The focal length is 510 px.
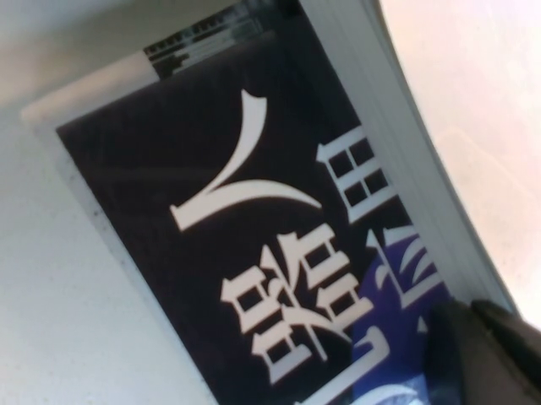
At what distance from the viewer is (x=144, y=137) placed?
97 millimetres

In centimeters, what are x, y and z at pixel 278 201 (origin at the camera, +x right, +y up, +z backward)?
(0.2, 0.2, -10.1)

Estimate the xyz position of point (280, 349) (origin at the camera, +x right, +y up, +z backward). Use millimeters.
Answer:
(3, -28, -102)

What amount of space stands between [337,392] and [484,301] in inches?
1.46

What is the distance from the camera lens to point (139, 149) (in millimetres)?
97

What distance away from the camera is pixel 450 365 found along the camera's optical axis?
9.6 cm

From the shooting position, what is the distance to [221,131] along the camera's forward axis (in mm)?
99

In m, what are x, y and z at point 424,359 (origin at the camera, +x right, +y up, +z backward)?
(0.034, -0.032, -0.112)

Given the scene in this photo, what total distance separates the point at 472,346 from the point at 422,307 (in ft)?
0.072

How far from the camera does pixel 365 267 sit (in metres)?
0.107

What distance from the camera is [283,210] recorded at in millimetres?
101

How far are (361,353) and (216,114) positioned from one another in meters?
0.058

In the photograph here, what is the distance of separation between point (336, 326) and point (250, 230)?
1.08 inches

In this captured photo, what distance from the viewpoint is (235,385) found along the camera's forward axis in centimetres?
10.0

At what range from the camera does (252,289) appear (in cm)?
10.0

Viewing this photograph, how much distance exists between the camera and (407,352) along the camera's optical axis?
4.35 inches

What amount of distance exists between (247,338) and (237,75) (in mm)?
52
